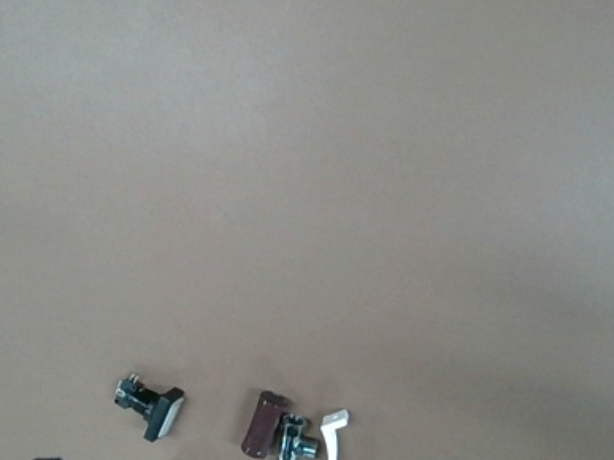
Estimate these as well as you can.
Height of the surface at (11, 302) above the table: 0 cm
